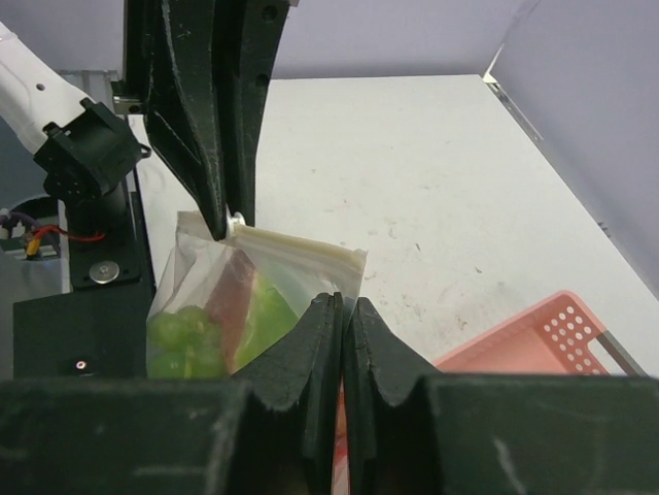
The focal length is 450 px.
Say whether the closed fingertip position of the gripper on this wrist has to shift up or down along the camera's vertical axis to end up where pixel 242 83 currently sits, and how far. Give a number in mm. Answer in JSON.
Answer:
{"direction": "up", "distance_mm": 99}

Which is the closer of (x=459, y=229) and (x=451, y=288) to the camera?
(x=451, y=288)

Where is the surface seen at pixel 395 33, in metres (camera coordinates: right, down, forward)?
(0.125, -0.399, 0.825)

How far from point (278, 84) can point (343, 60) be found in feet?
0.458

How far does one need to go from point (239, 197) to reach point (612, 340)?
1.553 feet

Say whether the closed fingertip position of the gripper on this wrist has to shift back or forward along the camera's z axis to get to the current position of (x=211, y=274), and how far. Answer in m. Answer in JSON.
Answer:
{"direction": "forward", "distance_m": 0.096}

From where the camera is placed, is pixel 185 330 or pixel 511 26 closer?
pixel 185 330

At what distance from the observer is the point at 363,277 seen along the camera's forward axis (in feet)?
1.914

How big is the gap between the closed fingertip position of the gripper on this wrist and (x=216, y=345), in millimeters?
107

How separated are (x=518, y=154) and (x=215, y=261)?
730mm

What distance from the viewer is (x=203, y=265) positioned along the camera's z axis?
0.253 m

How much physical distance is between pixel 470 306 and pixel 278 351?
53.8cm

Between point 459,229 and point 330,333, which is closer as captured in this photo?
point 330,333

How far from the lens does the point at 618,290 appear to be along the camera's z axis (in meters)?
0.664

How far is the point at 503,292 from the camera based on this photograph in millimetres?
615

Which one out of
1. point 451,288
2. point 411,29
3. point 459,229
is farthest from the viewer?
point 411,29

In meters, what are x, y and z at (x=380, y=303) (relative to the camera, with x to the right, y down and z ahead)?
(0.065, 0.071, 0.565)

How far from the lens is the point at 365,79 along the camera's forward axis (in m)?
0.854

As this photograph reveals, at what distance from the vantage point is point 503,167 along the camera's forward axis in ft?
2.564

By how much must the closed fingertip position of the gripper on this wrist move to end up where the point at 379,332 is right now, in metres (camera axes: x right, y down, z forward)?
(0.007, 0.002, -0.046)

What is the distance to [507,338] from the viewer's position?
0.552 meters

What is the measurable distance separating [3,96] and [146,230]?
20.1 centimetres

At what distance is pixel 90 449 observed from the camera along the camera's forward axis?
31mm

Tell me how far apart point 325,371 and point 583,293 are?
0.673 m

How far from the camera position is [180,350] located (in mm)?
240

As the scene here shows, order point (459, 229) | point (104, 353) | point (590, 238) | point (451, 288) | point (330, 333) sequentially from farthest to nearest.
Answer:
point (590, 238) > point (459, 229) > point (451, 288) > point (104, 353) > point (330, 333)

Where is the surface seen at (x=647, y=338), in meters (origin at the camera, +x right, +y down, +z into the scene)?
(0.459, 0.132, 0.618)
